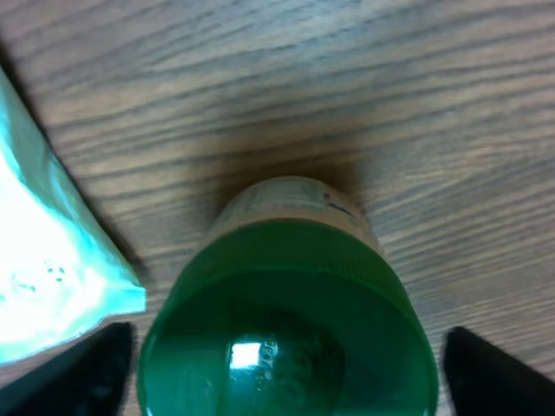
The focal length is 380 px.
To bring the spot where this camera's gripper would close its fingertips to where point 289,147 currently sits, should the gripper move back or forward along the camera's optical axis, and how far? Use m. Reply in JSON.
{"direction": "forward", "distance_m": 0.054}

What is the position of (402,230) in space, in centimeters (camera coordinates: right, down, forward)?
(5.3, 0.9, 15.6)

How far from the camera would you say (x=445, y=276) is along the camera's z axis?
0.528 ft

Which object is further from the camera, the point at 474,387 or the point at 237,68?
the point at 237,68

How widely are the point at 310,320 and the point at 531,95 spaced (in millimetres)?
131

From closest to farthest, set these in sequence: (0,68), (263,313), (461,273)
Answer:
(263,313) → (0,68) → (461,273)

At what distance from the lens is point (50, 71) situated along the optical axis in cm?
14.5

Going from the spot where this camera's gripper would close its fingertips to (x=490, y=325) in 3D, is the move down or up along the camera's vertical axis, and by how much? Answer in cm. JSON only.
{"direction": "down", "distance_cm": 1.9}

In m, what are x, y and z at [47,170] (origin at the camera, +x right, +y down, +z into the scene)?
(-0.088, -0.014, 0.146)

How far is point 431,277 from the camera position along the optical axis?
0.161 metres

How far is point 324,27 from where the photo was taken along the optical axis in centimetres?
13.6

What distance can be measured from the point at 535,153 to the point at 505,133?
15 mm

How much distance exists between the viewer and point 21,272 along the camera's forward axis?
0.485 ft

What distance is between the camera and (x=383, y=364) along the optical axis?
0.071m

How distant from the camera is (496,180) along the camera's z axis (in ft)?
0.487

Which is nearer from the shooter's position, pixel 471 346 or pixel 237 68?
pixel 471 346

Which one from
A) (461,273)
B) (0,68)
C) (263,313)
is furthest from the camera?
(461,273)

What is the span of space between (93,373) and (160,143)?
3.74 inches

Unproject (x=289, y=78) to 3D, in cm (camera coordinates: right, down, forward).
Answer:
(0.5, -4.9, 14.2)

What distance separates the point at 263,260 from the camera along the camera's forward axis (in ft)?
0.233

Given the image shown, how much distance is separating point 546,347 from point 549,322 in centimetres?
1.3

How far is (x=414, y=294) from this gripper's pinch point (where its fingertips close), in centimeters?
9.0

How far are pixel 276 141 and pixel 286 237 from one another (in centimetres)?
7.5

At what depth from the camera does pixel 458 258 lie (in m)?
0.158

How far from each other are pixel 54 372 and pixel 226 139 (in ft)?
0.331

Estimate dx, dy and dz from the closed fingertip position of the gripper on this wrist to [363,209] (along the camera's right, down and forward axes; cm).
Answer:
(3.3, -3.4, 6.0)
